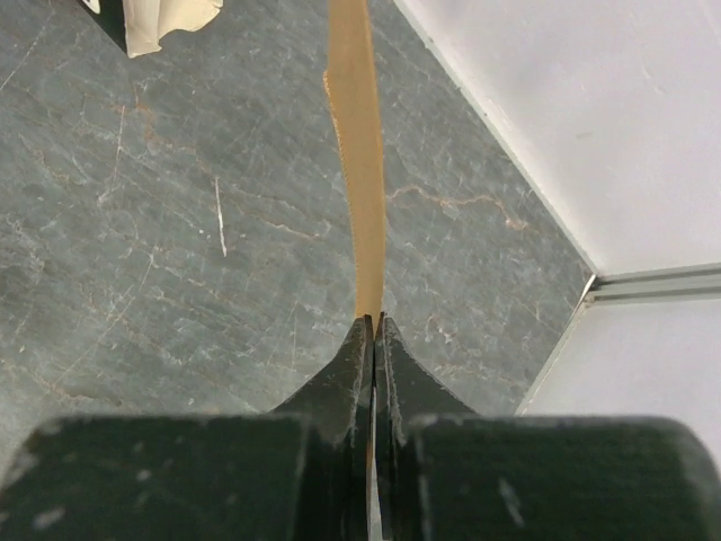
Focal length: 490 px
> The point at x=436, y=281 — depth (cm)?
about 51.8 centimetres
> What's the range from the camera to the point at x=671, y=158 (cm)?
about 48.3 centimetres
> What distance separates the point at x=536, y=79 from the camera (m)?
about 0.521 metres
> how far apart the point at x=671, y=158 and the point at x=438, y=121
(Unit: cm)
about 24.5 centimetres
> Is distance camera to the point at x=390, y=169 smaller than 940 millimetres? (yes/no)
yes
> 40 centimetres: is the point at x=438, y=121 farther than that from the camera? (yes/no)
yes
